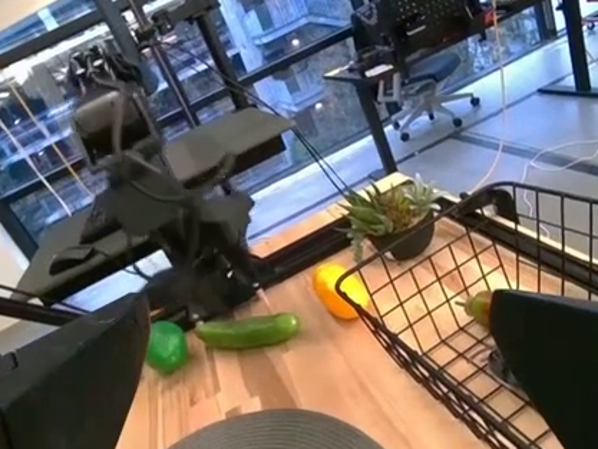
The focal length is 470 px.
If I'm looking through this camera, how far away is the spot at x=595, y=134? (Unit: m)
2.66
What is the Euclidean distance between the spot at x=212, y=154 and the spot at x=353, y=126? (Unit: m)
2.79
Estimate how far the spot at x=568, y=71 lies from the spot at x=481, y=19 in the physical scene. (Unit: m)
1.58
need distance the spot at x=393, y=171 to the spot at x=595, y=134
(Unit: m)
1.14
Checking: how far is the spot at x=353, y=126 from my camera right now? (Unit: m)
3.79
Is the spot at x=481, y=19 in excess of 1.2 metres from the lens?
Yes
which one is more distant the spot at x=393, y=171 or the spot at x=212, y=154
spot at x=393, y=171
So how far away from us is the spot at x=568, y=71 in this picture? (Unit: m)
3.51
